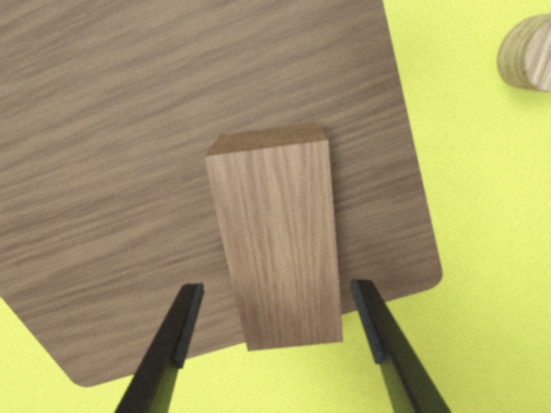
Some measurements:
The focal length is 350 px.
Input: Work out how far the cylinder at pixel <527, 54> is from the camera's viewpoint.
a. 7.8 cm
b. 4.3 cm
c. 14.4 cm
d. 2.3 cm
Output: c.
Input: Say the depth of the block at pixel <279, 233>.
a. 15.4 cm
b. 7.8 cm
Output: a.
Input: Roughly how far is the cylinder at pixel <527, 54> from the spot at pixel <425, 45> in the actual scene?
a. 4.1 cm
b. 6.4 cm
c. 9.9 cm
d. 15.4 cm
Output: a.
Input: Could you work out the distance between the spot at pixel <19, 19> and the block at pixel <279, 233>?
a. 27.8 cm
b. 50.8 cm
c. 15.2 cm
Output: c.
